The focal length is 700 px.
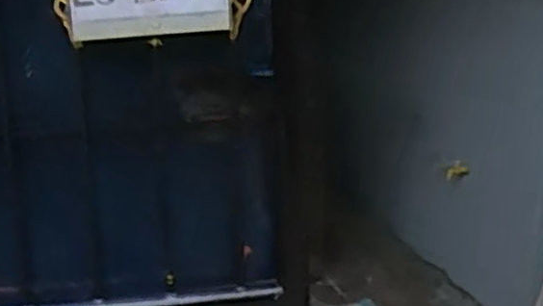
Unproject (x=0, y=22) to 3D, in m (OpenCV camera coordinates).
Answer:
(-0.415, -0.200, 1.037)

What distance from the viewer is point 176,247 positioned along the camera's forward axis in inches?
46.36

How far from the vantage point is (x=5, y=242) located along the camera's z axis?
1102 mm

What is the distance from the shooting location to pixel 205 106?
1136mm

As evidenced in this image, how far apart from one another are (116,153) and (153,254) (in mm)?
183

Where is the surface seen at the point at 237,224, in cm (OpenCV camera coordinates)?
(-6.0, 12.2, 119.8)

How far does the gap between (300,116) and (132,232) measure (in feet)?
1.127

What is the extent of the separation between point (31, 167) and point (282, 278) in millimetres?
466

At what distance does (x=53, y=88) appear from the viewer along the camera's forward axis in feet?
3.527

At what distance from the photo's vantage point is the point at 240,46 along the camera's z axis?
111.9 centimetres

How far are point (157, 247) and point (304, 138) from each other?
0.312 m

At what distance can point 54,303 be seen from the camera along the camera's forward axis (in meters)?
1.142

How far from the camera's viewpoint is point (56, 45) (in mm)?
1069

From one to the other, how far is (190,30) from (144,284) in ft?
1.406

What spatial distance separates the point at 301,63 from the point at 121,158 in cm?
33.9

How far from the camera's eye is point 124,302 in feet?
3.797

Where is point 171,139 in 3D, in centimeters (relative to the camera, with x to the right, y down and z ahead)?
(-16.3, -2.3, 113.5)

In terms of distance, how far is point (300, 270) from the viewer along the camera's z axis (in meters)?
1.238
